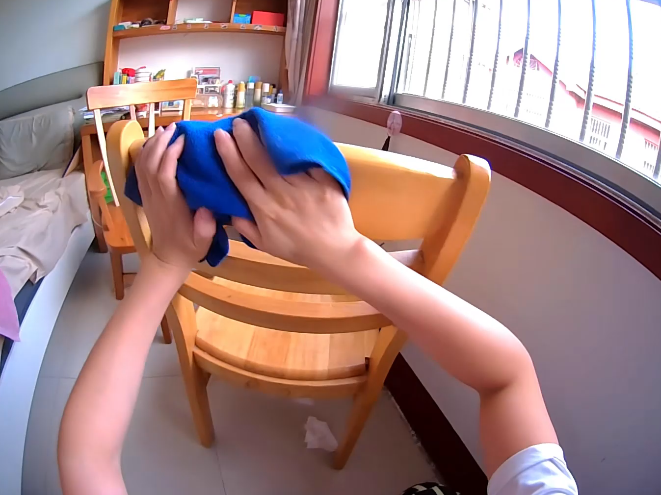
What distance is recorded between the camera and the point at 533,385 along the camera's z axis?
24.3 centimetres

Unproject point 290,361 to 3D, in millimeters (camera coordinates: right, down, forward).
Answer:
(-77, 222, 558)

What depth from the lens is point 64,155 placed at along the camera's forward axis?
1230 mm

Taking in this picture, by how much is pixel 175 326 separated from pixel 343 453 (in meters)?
0.533

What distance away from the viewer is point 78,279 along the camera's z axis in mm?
1053

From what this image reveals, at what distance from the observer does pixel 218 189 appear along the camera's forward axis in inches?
9.07

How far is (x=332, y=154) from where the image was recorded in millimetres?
226

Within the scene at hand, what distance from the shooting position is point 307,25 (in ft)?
4.644

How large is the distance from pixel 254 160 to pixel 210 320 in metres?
0.491

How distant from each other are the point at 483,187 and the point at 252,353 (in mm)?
498

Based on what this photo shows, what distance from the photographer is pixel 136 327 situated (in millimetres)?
236

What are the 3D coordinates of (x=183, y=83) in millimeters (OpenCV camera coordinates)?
(-653, -744, 1105)

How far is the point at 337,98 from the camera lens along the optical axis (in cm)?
143.7

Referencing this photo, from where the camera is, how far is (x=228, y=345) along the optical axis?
559mm

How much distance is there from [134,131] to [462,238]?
1.270 ft

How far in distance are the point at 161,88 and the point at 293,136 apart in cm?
126.2

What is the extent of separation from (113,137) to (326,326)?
384mm

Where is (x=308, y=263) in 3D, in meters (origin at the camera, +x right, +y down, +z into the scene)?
(-0.019, 0.014, 0.264)
